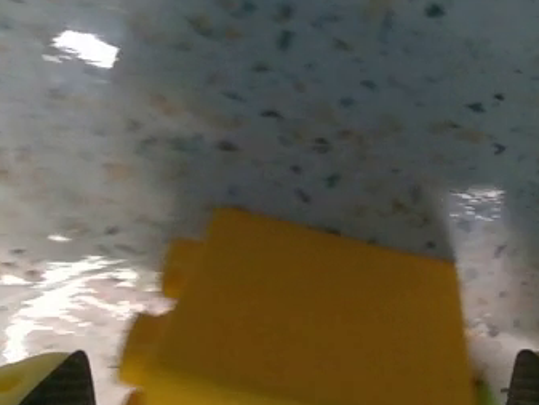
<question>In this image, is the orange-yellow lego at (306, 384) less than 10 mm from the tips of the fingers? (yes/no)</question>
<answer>No.</answer>
